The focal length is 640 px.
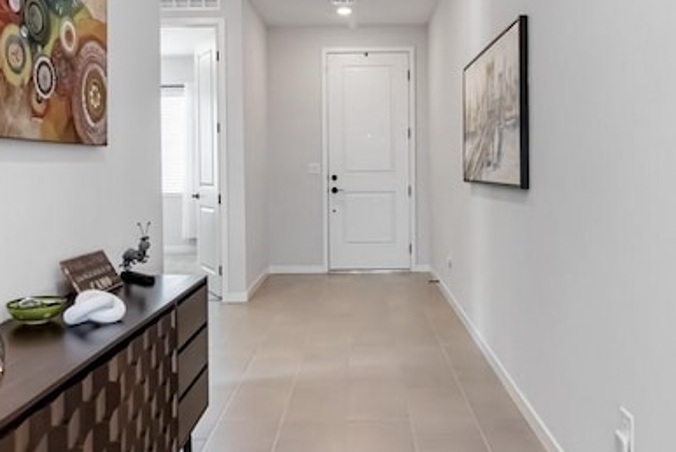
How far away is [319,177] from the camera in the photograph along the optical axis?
274 inches

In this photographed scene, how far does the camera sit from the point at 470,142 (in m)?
4.09

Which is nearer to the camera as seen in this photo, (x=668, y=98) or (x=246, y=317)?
(x=668, y=98)

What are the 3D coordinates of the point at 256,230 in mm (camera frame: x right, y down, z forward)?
(-771, 30, 6255)

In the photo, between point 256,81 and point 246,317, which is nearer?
point 246,317

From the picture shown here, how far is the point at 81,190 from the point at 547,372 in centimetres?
191

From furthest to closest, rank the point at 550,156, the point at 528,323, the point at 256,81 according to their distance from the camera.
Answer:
the point at 256,81
the point at 528,323
the point at 550,156

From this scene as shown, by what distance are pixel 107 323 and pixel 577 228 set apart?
4.97 ft

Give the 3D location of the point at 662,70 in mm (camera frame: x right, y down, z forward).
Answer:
(789, -376, 1481)

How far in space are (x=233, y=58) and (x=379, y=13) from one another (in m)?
1.57

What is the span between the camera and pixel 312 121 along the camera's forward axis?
6.90 m

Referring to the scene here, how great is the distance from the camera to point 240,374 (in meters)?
3.74

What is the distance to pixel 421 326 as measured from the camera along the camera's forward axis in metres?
4.69

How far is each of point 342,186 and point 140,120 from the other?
13.5 ft

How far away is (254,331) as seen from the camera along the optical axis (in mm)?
4652

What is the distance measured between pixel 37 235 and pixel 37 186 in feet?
0.50

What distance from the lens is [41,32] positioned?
1.98 metres

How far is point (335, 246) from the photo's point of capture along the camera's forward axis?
703 centimetres

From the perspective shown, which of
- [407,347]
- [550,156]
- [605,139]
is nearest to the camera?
[605,139]

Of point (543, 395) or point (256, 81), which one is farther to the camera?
point (256, 81)

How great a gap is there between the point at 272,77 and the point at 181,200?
10.7ft

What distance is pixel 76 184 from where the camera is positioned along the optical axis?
2.30 m

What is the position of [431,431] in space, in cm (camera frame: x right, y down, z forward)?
(41, 89, 286)
